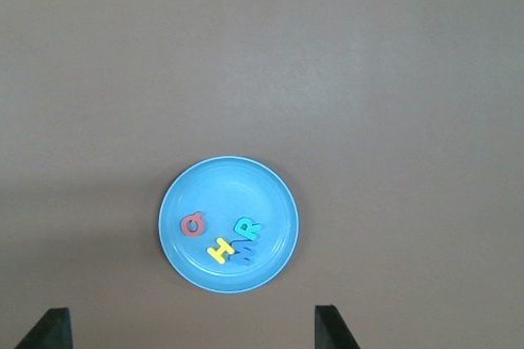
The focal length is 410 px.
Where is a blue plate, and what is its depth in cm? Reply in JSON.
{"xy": [229, 221], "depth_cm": 60.1}
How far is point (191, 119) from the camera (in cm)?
59.2
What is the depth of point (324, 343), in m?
0.13
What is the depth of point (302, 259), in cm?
61.0
